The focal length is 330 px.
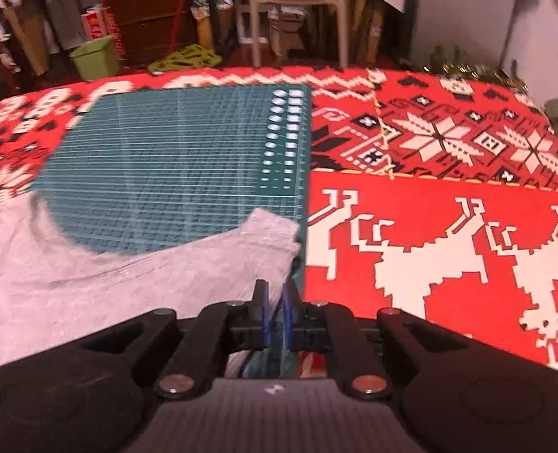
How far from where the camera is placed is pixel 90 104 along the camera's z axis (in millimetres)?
390

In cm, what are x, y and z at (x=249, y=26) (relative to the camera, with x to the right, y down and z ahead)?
(-16.6, -114.7, 163.5)

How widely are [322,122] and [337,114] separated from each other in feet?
0.079

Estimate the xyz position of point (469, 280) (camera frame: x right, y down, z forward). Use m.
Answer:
(0.134, 0.040, 0.202)

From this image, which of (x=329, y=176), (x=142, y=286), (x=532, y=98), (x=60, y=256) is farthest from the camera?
(x=532, y=98)

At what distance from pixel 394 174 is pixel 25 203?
1.104 feet

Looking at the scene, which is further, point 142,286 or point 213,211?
point 213,211

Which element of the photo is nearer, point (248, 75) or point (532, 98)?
point (248, 75)

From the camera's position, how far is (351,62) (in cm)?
143.5

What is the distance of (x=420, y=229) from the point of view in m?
0.233

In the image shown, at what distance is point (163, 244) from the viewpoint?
0.234m

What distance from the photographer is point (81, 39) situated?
5.918ft

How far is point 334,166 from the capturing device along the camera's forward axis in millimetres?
279

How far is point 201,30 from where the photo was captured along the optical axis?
1.439 meters

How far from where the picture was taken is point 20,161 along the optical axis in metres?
0.321

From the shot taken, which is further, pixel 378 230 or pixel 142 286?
pixel 378 230

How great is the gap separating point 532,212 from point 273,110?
28.2 centimetres

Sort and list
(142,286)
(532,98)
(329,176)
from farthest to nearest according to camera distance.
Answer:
1. (532,98)
2. (329,176)
3. (142,286)

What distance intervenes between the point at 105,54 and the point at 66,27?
2.870 feet

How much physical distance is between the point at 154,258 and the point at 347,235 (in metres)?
0.134

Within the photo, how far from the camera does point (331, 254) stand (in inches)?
8.84

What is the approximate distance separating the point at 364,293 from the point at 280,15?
156.2 centimetres

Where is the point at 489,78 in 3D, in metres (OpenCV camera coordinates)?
(0.970, -0.661, 1.165)
